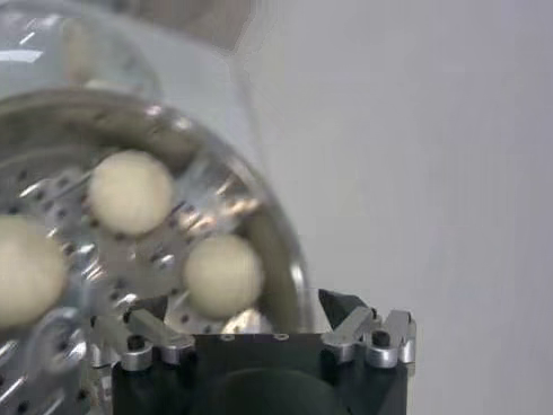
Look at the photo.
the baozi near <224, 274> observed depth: 322 millimetres
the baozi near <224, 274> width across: 70 millimetres
